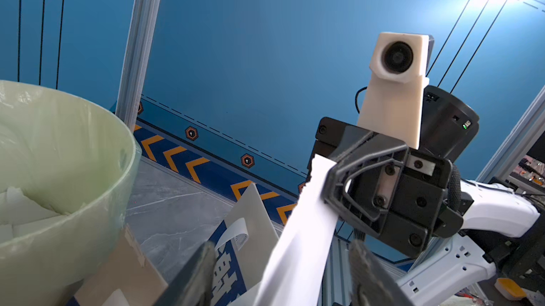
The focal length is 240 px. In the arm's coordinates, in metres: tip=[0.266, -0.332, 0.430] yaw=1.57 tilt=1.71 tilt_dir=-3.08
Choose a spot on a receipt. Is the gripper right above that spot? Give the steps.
Receipt: at (301, 242)
Going straight down, the gripper lands at: (270, 282)
Error right in the picture ~ 0.012 m
Error up in the picture ~ 0.017 m
Picture right, in the arm's axes = (cos(yaw), sin(yaw)) = (cos(1.57), sin(1.57)) = (0.001, 1.000)
Picture up, in the arm's axes = (-sin(yaw), cos(yaw)) = (-1.000, 0.001)
Move = error right * picture right + error up * picture up = 0.012 * (0.001, 1.000) + 0.017 * (-1.000, 0.001) = (-0.017, 0.012) m
New position = tip + move = (0.266, -0.332) + (-0.017, 0.012) = (0.249, -0.320) m
Distance to move = sqrt((-0.017)**2 + 0.012**2) = 0.021 m
Lined up (within 0.02 m)? 0.021 >= 0.02, so no
